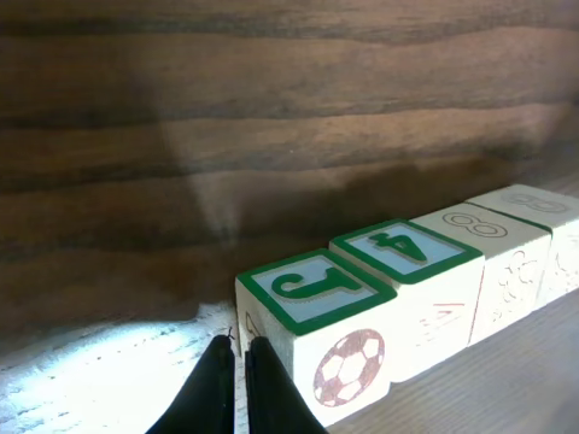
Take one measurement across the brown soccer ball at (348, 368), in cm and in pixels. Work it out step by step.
Physical size ≈ 2.0 cm
Opposite edges: (318, 401), (379, 334)
Size in pixels = sqrt((379 - 318)^2 + (401 - 334)^2) = 91 px
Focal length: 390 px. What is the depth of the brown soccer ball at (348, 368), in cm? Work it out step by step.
Distance from the camera = focal length * physical size / size in pixels = 390 * 2.0 / 91 = 8.6 cm
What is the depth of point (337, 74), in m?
0.10
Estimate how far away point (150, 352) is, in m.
0.10
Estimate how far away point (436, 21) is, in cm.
10.7
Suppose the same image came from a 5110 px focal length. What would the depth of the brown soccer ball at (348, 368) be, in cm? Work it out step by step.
Distance from the camera = focal length * physical size / size in pixels = 5110 * 2.0 / 91 = 112.3 cm
